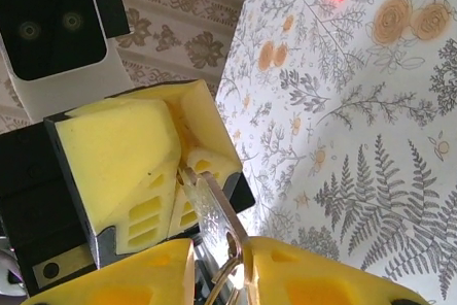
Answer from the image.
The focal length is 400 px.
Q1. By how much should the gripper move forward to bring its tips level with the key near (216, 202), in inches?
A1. 0.4 inches.

